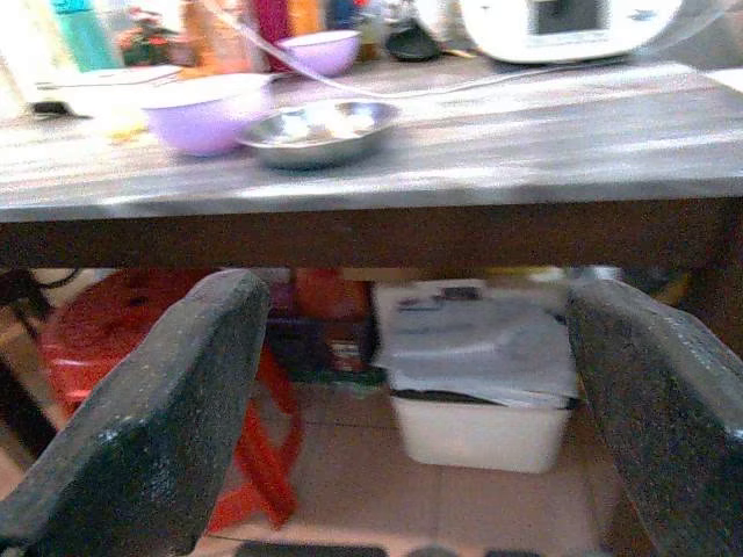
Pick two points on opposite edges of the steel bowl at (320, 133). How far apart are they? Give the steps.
True size: about 13.3 cm
Opposite edges: (247, 145), (392, 123)
Size in pixels = sqrt((392 - 247)^2 + (145 - 123)^2) = 147 px
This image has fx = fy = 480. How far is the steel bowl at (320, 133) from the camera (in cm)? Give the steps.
Distance = focal length * true size / size in pixels = 480 * 13.3 / 147 = 43.4 cm
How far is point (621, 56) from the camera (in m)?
0.651
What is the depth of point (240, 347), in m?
0.085
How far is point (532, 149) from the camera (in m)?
0.402
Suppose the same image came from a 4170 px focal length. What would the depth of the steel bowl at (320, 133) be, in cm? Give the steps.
Distance = focal length * true size / size in pixels = 4170 * 13.3 / 147 = 377.3 cm
